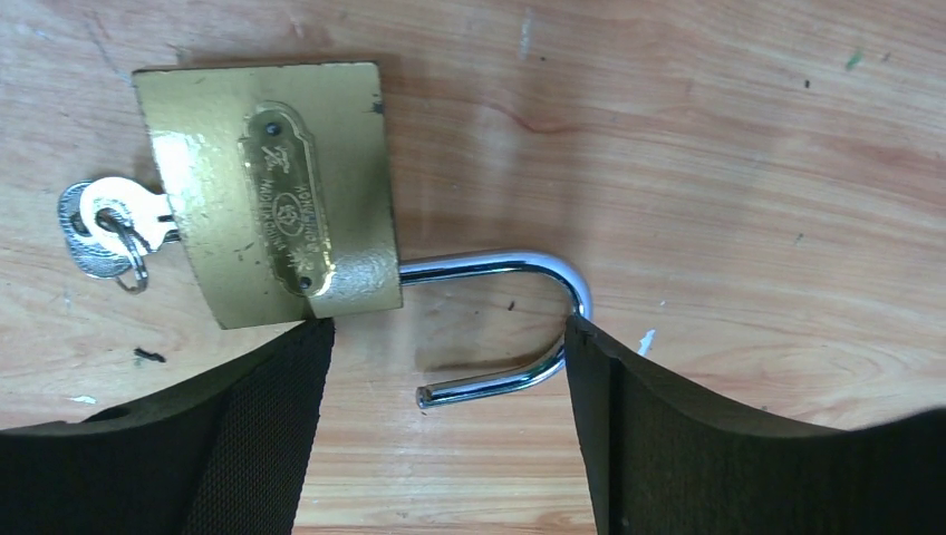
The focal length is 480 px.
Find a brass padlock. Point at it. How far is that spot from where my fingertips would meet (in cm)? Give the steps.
Where the fingertips would meet: pixel (449, 327), depth ≈ 14.9 cm
Brass padlock: pixel (267, 133), depth ≈ 10.4 cm
Forward = object depth - fingertip depth = 10.4 - 14.9 = -4.5 cm
Right of the fingertips ≈ -3.8 cm
Down from the fingertips ≈ -4.8 cm
Total distance = √(forward² + right² + down²) = √((-4.5)² + (-3.8)² + (-4.8)²) = 7.6 cm
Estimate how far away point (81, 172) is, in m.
0.121
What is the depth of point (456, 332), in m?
0.160
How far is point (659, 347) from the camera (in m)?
0.174
